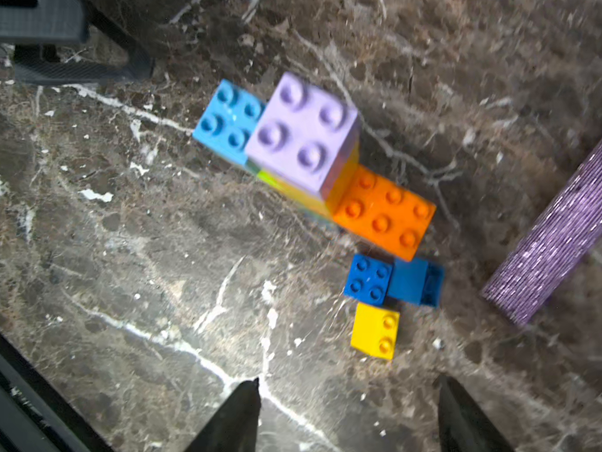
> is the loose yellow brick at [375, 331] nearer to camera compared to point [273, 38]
yes
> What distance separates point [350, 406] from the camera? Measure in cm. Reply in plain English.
Point [350, 406] is at a depth of 24.0 cm.
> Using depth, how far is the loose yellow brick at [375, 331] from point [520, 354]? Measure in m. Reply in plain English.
Taking depth into account, the loose yellow brick at [375, 331] and point [520, 354] are 0.124 m apart.
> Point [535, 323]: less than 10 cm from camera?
no
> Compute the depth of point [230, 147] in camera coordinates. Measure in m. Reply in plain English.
The camera is separated from point [230, 147] by 0.158 m.
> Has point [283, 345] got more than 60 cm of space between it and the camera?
no
